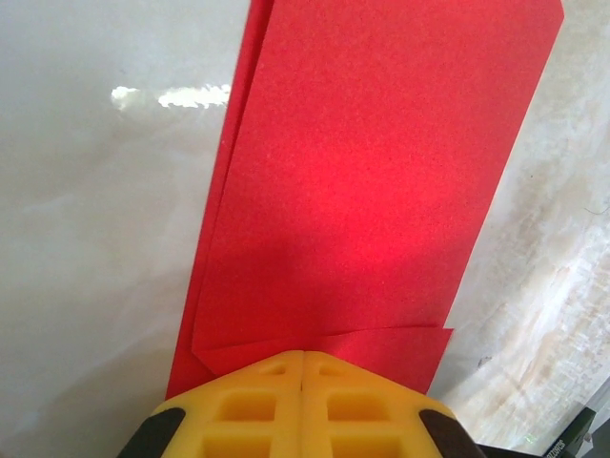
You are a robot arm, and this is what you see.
lens-to-point at (162, 336) distance ... 69 mm
the folded red paper sheet at pixel (381, 190) distance from the point at (446, 413) ... 49 mm
the folded red paper sheet at pixel (381, 190) depth estimate ... 89 mm
